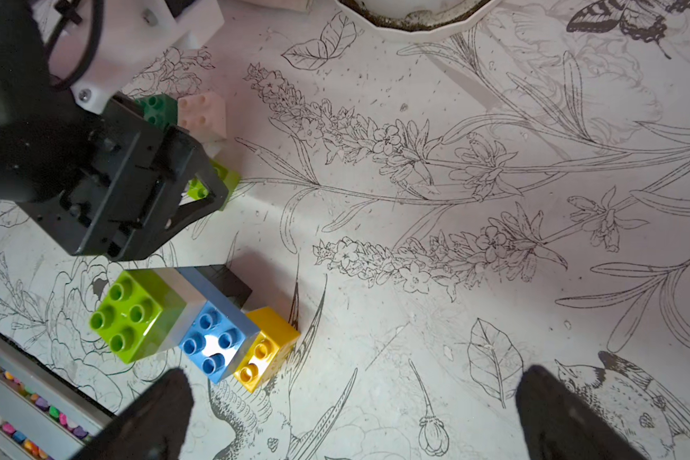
[request] Would nudging the lime lego brick at pixel column 141, row 307 rightward in the camera's view give it more room from the yellow brick at pixel column 275, row 341?
[reply] no
[request] Poking the lime lego brick at pixel column 141, row 307 so it drifts toward the yellow brick at pixel column 275, row 341: right or left side, as the camera sees it?
[reply] left
